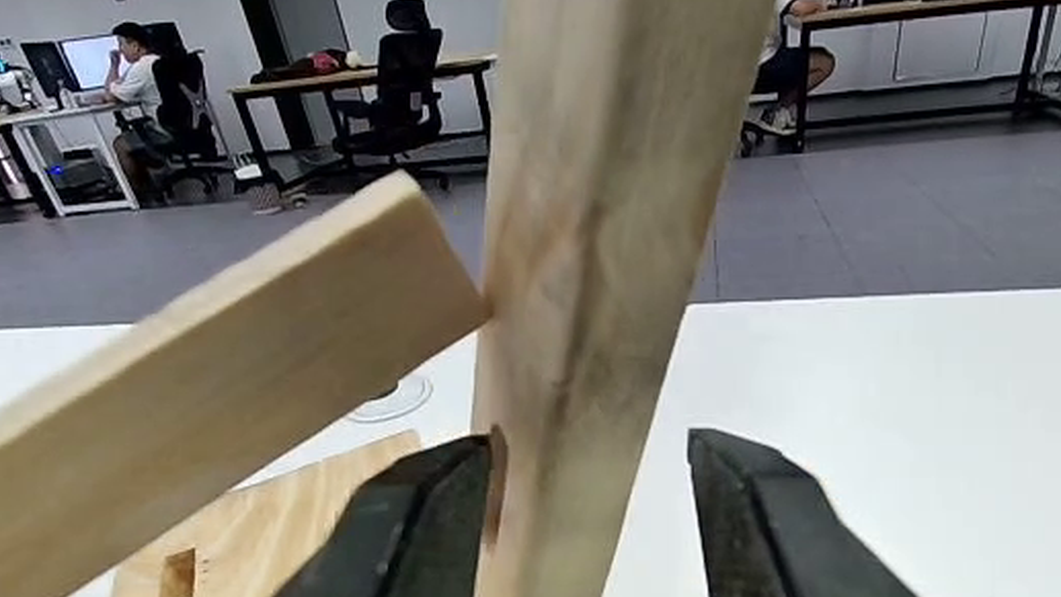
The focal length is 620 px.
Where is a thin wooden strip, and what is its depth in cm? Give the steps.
Location: (118, 448)
Endpoints: (129, 333), (229, 486)
Apparent size = √((229 − 129)² + (486 − 333)²) = 183 px
Actual size ≈ 2.8 cm
Distance from the camera = focal length × actual size / apparent size = 620 × 2.8 / 183 = 9.5 cm
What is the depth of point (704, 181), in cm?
7.6
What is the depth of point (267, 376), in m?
0.092
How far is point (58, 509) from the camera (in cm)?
9.0
